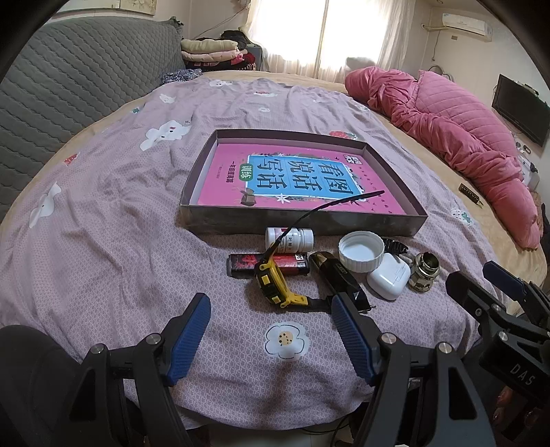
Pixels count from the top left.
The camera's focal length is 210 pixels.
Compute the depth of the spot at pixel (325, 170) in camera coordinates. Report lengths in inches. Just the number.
12.6
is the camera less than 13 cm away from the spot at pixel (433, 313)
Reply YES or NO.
NO
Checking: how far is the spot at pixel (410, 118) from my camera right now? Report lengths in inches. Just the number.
24.7
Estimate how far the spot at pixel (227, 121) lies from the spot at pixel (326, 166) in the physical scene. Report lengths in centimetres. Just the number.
29.1
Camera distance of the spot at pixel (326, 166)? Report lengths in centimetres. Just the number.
33.1
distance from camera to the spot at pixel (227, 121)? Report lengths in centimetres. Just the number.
45.4
